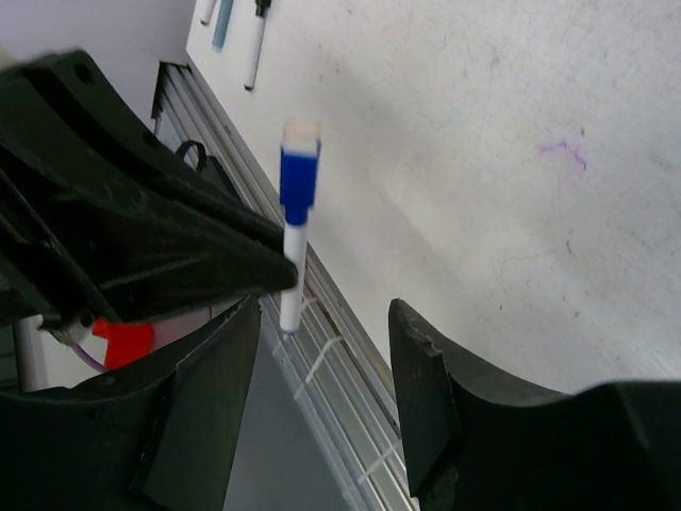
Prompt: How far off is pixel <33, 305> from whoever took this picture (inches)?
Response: 6.5

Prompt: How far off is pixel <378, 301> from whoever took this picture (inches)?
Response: 12.6

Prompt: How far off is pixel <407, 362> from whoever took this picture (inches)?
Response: 4.4

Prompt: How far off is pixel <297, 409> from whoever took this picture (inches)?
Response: 16.7

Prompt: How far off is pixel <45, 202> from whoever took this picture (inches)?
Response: 5.8

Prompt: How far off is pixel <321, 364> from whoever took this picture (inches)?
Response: 15.3

